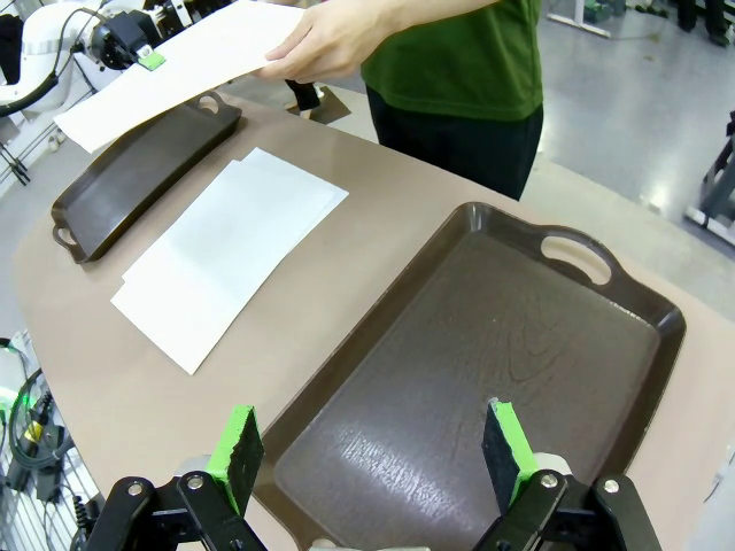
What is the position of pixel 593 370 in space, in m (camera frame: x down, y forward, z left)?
(0.078, 0.356, -0.215)

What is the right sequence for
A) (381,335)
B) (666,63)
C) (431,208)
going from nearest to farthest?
1. (381,335)
2. (431,208)
3. (666,63)

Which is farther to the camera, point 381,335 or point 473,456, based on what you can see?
point 381,335

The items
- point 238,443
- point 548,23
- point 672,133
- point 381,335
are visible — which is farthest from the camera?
point 548,23

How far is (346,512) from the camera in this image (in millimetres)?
333

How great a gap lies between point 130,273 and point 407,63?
534mm

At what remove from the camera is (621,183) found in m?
1.615

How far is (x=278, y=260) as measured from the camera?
1.647 feet

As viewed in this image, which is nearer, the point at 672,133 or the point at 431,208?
the point at 431,208

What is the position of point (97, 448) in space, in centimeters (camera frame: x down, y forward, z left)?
(19.8, 41.0, 34.0)

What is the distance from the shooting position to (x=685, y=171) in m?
1.602

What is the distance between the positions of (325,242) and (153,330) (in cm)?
25.2

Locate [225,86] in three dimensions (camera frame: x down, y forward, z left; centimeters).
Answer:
(-148.1, 265.1, 105.7)

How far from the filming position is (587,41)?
231.4cm

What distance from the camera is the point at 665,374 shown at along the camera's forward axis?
1.041ft

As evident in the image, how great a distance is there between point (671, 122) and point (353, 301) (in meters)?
2.410

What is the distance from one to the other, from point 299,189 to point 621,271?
423 mm

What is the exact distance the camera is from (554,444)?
0.329 m

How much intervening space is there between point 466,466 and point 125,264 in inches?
21.63

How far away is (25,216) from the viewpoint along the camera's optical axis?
8.478 feet

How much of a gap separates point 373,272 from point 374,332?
3.25 inches

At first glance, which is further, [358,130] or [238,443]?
[358,130]

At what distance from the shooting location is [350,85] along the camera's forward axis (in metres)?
2.281
